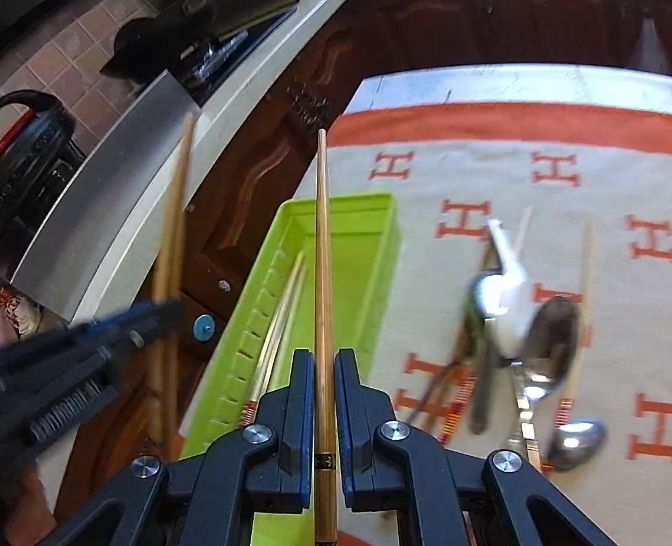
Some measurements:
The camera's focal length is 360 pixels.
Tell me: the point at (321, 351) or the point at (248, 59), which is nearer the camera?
the point at (321, 351)
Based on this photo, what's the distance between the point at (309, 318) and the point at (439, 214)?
roughly 15.1cm
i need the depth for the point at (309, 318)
roughly 31.9cm
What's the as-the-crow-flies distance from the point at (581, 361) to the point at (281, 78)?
roughly 59.7cm
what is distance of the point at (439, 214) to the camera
roughly 32.2cm
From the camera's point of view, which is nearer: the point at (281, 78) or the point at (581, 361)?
the point at (581, 361)
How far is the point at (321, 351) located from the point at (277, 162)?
roughly 51.3cm
